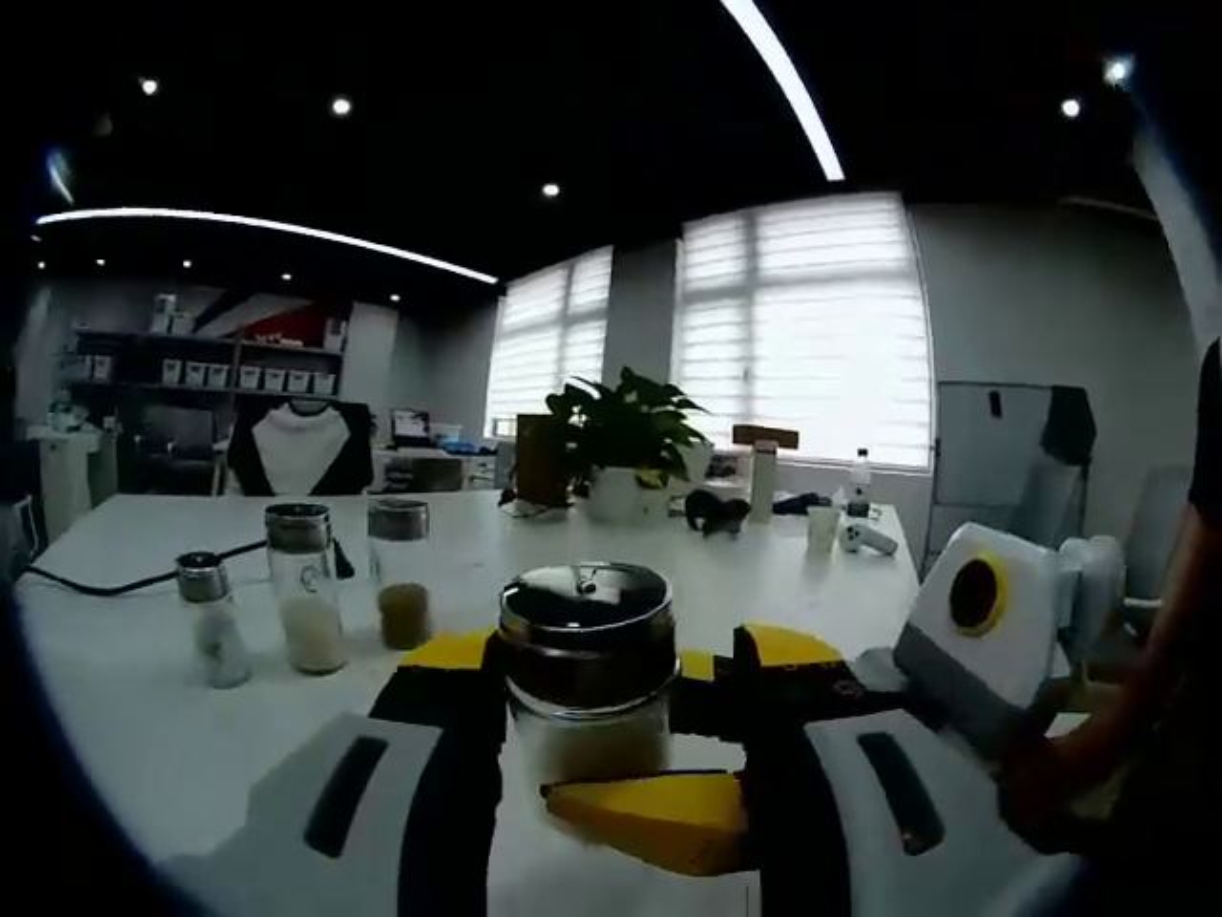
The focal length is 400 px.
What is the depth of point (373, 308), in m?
4.193
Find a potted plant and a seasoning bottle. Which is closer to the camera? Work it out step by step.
Potted plant: at (631, 430), depth ≈ 91.8 cm
Seasoning bottle: at (298, 526), depth ≈ 20.0 cm
Compare the depths: 20.0 < 91.8
Closer to the camera: seasoning bottle
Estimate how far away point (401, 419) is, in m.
2.923
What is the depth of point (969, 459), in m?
1.365
